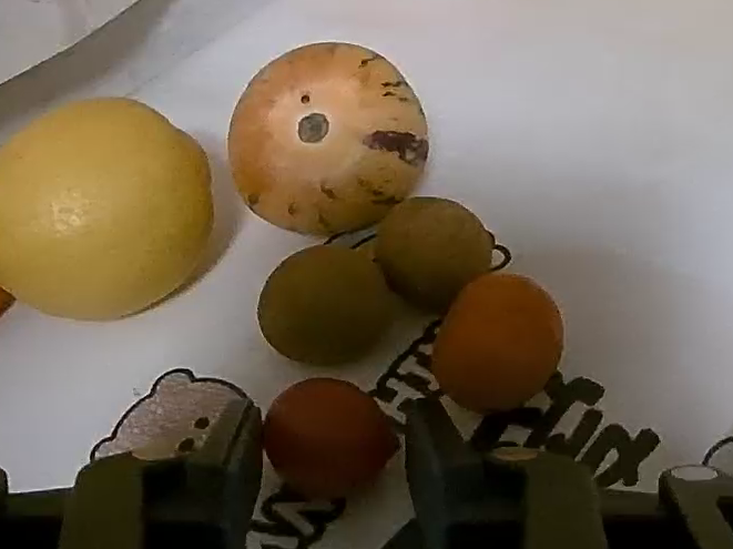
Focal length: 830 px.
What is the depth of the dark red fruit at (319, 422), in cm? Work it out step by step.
Actual size: about 2.5 cm
Endpoints: (299, 382), (357, 494)
Size in pixels = sqrt((357 - 299)^2 + (494 - 382)^2) = 126 px
Depth = focal length * actual size / size in pixels = 830 * 2.5 / 126 = 16.5 cm
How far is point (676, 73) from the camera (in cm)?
26.1
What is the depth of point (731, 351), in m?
0.177
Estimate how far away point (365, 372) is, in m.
0.192
